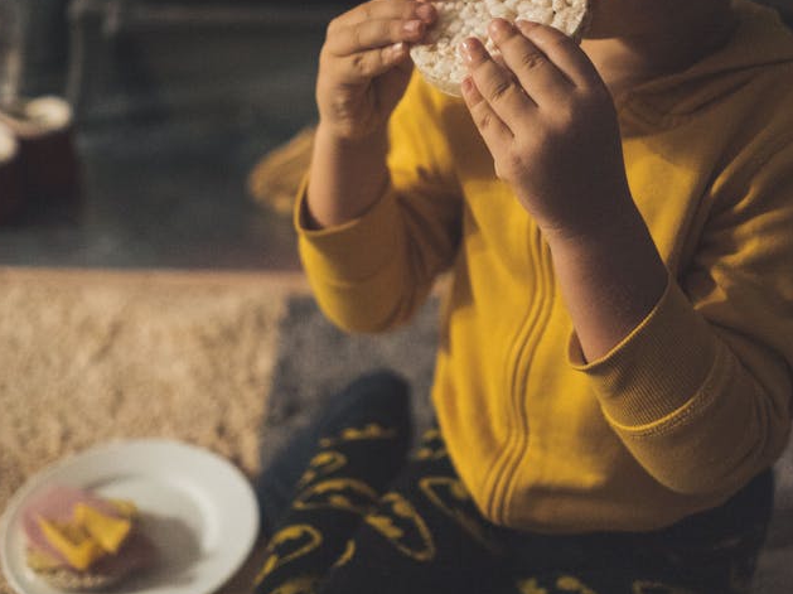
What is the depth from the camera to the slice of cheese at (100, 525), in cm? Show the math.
Opposite edges: (73, 516), (134, 516)
Real size across the line of sight ~ 5.8 cm
Size in pixels = 134 - 73 = 61 px
Focal length ~ 1120 px
Distance from the camera = focal length * real size / size in pixels = 1120 * 5.8 / 61 = 106.5 cm
